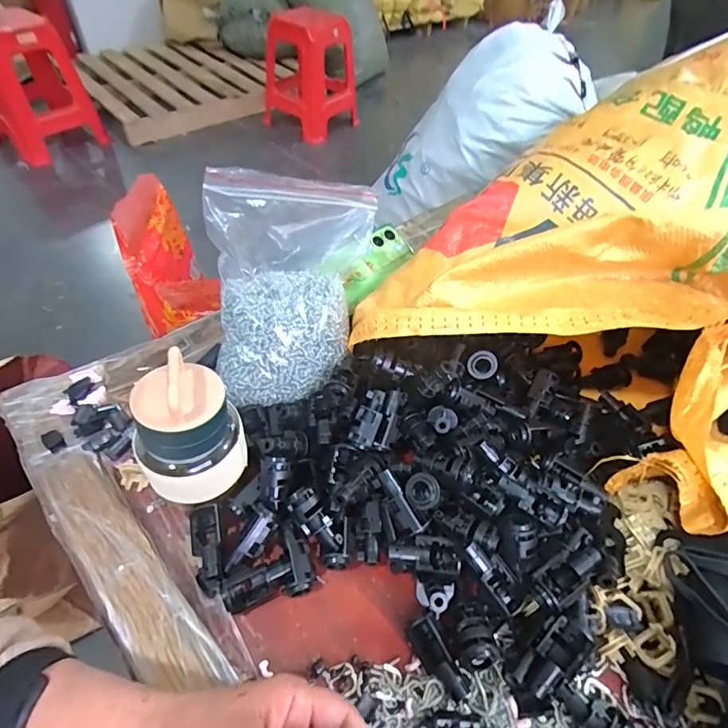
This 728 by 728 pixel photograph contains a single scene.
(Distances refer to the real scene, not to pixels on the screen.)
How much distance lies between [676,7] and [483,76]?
129.6 cm

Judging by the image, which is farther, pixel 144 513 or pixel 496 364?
pixel 496 364

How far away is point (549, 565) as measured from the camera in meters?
0.316

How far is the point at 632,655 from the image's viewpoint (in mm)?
317

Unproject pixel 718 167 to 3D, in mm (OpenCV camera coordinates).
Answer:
(404, -223, 509)

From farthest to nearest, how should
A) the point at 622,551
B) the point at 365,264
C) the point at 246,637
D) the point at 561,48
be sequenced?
the point at 561,48 → the point at 365,264 → the point at 622,551 → the point at 246,637

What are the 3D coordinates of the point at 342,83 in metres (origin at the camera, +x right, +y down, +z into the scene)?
(-0.110, -1.415, 2.254)

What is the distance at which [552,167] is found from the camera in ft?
1.723

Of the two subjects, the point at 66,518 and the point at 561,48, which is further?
the point at 561,48

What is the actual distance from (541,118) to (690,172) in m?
0.445

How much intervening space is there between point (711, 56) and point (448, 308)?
55.2 cm

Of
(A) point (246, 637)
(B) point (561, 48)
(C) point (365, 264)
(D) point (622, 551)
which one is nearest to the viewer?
(A) point (246, 637)

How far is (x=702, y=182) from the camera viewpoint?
0.506 metres

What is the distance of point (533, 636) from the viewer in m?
0.303

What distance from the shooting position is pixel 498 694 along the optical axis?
11.79 inches

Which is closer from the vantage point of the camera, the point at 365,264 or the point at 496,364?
the point at 496,364

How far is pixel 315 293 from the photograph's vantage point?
0.403 metres

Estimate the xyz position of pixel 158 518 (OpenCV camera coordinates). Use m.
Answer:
(-0.165, 0.125, 0.361)

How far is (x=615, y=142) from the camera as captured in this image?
53.3 centimetres

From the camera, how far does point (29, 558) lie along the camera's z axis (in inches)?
23.31

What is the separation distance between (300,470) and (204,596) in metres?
0.114

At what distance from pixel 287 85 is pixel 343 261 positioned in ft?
7.320

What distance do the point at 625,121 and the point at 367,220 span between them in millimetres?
370
